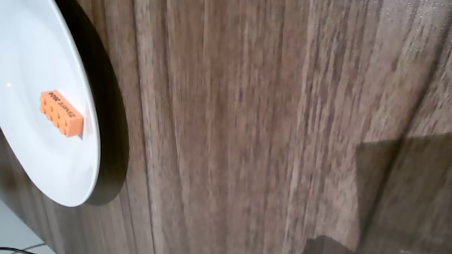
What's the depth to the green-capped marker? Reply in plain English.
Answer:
I can't answer that: there isn't a green-capped marker in the photo.
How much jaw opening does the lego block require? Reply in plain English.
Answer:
The real-world width of the lego block is close to 0.8 inches.
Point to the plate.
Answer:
(x=48, y=171)
